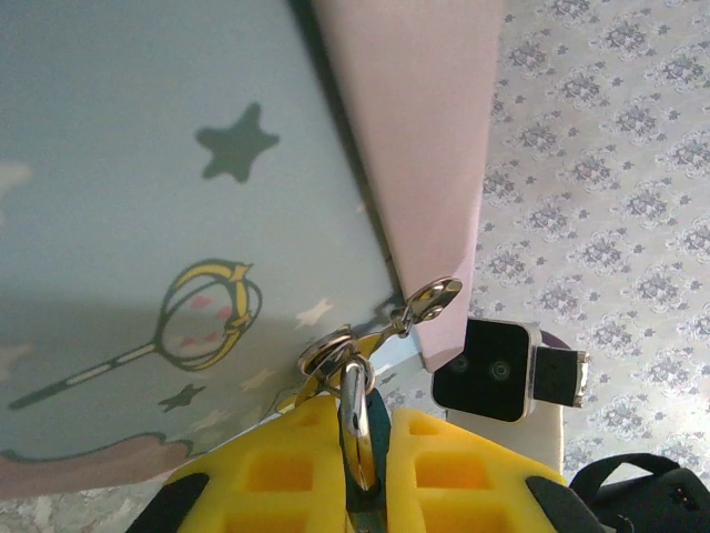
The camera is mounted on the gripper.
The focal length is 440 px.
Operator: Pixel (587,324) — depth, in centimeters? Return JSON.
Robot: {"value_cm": 60.8}
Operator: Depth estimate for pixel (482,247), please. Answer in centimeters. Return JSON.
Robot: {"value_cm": 63.0}
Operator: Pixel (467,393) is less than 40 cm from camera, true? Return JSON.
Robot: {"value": true}
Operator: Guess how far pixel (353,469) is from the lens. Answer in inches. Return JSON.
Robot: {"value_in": 2.8}
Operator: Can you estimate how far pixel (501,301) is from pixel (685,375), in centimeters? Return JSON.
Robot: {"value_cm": 26.3}
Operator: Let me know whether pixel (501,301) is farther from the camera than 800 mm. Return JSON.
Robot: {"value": false}
